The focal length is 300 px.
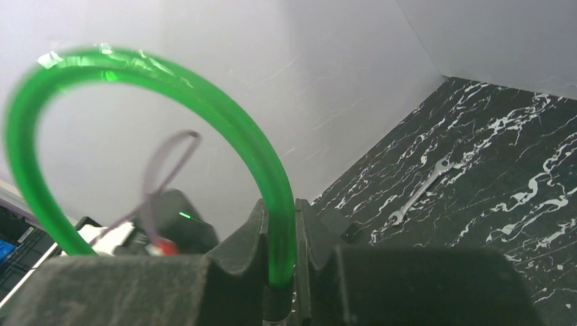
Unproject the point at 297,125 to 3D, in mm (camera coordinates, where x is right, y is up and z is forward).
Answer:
(22, 113, 823)

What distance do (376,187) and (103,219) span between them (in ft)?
2.471

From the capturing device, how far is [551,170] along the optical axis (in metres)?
0.462

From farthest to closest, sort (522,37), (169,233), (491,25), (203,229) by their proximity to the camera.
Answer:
(491,25), (522,37), (203,229), (169,233)

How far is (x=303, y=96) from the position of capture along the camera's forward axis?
0.794m

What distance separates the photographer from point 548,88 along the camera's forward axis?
1.786 feet

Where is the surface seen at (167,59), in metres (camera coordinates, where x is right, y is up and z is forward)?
(-0.288, 0.252, 0.692)

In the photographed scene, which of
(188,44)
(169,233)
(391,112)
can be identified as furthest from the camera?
(391,112)

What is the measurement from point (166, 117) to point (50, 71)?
68.6cm

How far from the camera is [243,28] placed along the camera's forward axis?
697 mm

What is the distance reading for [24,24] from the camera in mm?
614

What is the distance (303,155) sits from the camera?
86.7cm

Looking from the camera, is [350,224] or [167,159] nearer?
[350,224]

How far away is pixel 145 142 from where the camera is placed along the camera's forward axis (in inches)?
30.01

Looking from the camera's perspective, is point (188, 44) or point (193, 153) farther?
point (193, 153)

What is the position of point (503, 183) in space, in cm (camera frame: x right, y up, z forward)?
(36.8, -3.0, 50.1)

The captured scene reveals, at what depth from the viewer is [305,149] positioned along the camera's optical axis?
859 millimetres

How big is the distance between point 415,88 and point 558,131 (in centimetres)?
40.1

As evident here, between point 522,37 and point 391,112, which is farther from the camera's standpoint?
point 391,112

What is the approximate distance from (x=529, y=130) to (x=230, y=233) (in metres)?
0.788

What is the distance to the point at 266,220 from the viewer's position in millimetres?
117

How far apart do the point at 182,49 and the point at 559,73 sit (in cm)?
75.0

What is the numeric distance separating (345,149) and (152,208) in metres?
0.655
